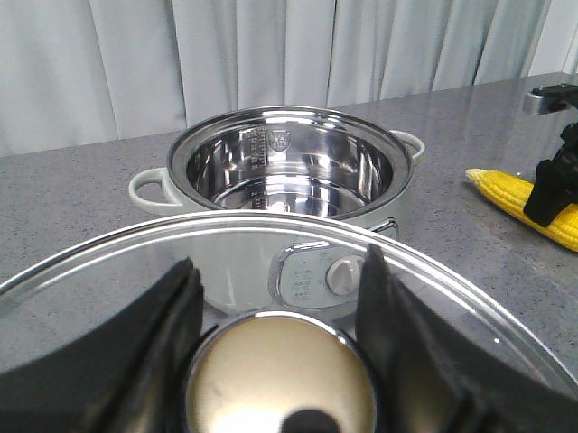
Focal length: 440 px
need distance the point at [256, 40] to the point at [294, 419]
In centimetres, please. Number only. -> 74.1
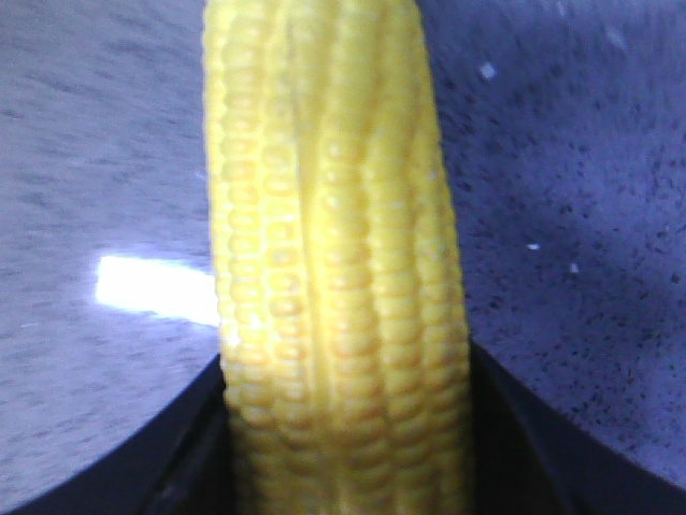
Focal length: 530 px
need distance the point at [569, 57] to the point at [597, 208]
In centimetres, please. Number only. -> 4.8
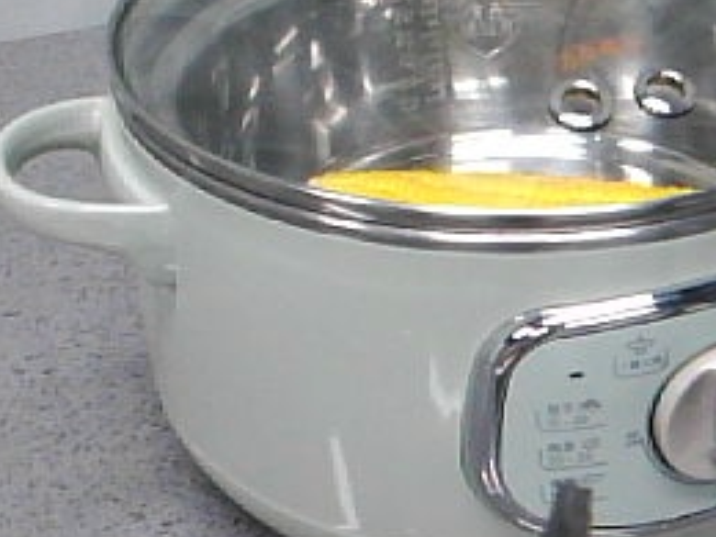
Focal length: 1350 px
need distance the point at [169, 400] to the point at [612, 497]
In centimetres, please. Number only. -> 14.7
